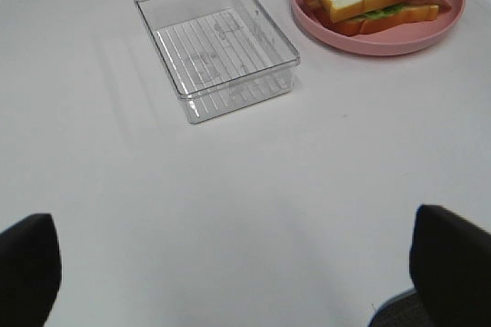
<question>Determine if the plate near column 380, row 44 is positioned left of the end effector.</question>
<answer>no</answer>
<question>Compute the distance along the gripper's forward axis from the finger tips to the plate near column 380, row 44. Report lengths in mm. No need to be exact.</question>
<answer>394 mm</answer>
